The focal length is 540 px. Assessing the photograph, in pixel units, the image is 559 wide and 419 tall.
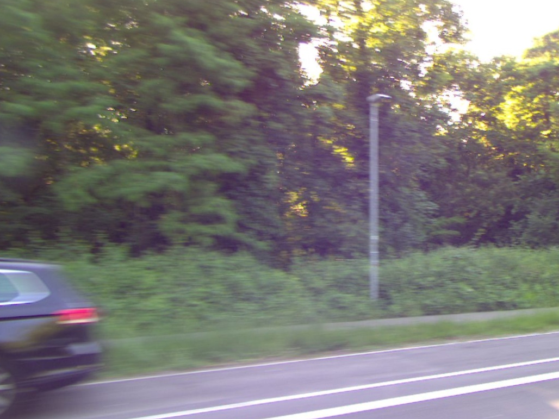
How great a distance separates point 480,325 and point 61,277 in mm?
7539

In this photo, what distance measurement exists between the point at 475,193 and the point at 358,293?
59.6ft

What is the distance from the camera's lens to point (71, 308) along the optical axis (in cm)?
547

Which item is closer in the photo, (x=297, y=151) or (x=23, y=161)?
(x=23, y=161)

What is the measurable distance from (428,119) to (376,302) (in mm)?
8166

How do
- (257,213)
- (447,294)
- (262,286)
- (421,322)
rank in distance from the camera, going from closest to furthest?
1. (421,322)
2. (262,286)
3. (447,294)
4. (257,213)

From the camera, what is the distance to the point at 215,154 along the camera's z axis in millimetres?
14237

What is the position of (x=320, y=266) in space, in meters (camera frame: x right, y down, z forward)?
(1.19, 1.57, 15.36)

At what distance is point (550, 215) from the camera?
76.0 feet

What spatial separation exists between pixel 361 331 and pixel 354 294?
400cm

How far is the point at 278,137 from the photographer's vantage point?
18.2m

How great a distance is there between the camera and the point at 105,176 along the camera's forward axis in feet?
46.5

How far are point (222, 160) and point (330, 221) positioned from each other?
423 centimetres

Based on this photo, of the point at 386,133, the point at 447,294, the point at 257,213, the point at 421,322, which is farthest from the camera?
the point at 386,133

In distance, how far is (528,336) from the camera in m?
8.78

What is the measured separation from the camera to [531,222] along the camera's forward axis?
23337mm

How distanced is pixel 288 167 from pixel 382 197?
4676mm

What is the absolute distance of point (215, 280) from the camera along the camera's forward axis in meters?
12.9

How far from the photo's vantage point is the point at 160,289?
1192cm

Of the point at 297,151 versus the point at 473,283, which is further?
the point at 297,151

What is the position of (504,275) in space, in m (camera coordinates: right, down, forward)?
(6.82, 1.91, 15.46)

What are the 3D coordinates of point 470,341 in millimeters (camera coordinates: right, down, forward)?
(3160, 2114, 8489)

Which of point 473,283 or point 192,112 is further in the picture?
point 192,112
